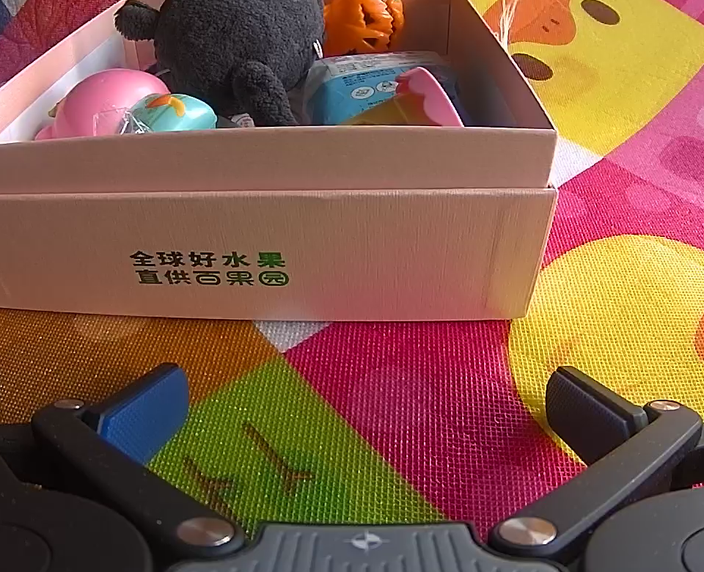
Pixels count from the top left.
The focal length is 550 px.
> Distance of the teal toy located at (171, 113) relative to the pink toy located at (105, 102) (inches)? Round it.
1 in
> distance from camera to the surface at (149, 389) (inches)? Round it.
5 in
> depth of the play mat located at (615, 318)
Answer in inches. Round it.
7 in
> Taking the pink cardboard box located at (248, 252) as the closer one, how much farther is the orange pumpkin toy located at (366, 14) (inches)? Round it.
4 in
> closest to cam between the surface at (345, 413) and the pink toy located at (105, 102)?
the surface at (345, 413)
> Okay, the pink-rimmed cup located at (424, 98) versus the teal toy located at (171, 113): which one's closer to the camera?
the pink-rimmed cup
> How much distance separates the camera from the blue packet located at (358, 83) (inches)? Round it.
8 in
